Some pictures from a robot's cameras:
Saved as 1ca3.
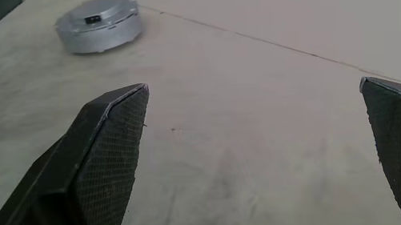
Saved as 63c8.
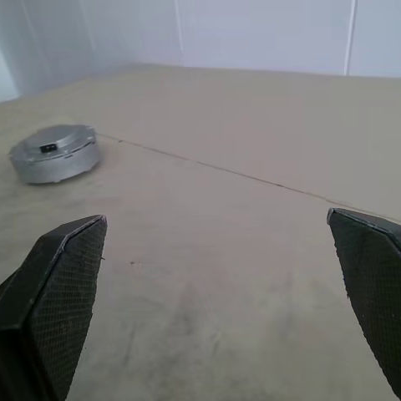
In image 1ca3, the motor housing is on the left.
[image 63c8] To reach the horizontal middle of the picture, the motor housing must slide right.
